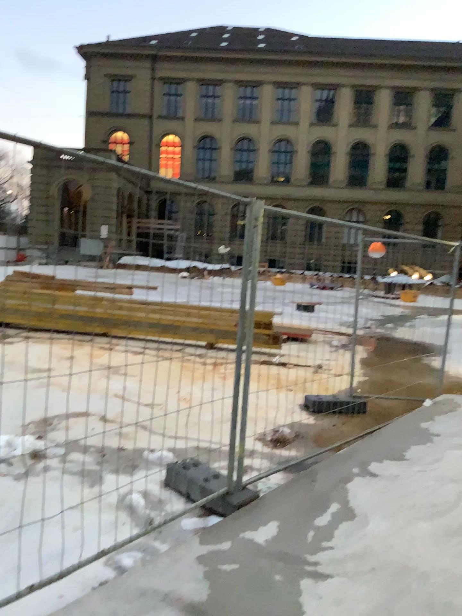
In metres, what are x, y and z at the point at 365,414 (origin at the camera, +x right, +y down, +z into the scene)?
(1.22, 1.02, 4.61)

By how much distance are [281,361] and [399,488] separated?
114 cm

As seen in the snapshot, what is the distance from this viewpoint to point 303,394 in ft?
12.5

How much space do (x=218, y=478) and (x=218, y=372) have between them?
0.71m

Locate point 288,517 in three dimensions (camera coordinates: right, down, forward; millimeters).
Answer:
(346, 1273, 3012)

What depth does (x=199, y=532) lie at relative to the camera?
2.86m

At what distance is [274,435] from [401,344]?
1.93 m

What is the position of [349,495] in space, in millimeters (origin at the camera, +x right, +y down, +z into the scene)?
(764, 1251, 3289)

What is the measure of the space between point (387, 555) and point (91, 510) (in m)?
1.69

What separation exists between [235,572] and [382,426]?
2.53m

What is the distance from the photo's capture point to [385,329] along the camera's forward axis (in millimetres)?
4645

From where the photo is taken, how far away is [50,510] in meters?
3.01

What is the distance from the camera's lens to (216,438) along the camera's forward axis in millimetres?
3082

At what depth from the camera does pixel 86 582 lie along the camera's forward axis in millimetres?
2424

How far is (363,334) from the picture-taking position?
172 inches

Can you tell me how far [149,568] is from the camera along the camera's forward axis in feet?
8.30

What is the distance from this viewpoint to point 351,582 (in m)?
2.45
